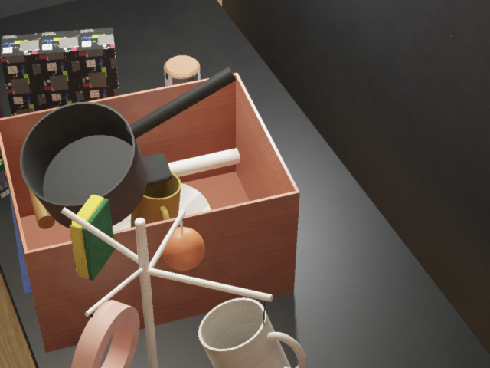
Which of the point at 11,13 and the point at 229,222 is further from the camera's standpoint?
the point at 11,13

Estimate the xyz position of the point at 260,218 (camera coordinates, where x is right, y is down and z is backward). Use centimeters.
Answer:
(2.3, 5.1, -150.3)

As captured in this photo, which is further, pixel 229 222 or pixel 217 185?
pixel 217 185

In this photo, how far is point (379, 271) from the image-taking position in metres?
1.676

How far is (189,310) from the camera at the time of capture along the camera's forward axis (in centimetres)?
159.1

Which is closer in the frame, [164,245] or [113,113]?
[164,245]

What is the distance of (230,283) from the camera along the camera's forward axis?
5.182ft

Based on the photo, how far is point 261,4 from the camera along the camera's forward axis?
2217 mm

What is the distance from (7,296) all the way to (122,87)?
2.793 ft

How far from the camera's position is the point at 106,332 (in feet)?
3.603

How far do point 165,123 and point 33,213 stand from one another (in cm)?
27.9

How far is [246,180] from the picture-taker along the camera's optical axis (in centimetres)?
177.5

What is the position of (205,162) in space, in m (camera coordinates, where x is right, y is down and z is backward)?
(-0.064, -0.035, -1.660)

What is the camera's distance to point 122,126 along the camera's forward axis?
1525mm

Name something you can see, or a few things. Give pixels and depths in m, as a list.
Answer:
- ball (184, 250): 1.309 m
- pot (97, 152): 1.575 m

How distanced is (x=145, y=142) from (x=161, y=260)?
301 millimetres

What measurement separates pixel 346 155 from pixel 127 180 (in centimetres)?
67.6

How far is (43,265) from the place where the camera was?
1427mm
